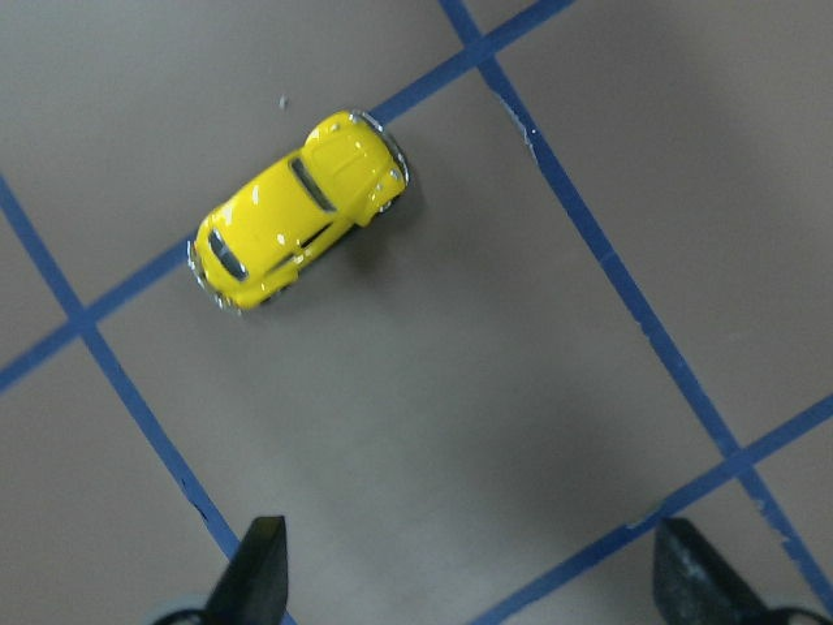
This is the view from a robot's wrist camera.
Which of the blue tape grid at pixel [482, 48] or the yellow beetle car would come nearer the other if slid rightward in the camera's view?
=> The yellow beetle car
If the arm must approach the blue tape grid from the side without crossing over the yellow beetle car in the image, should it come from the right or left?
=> Right
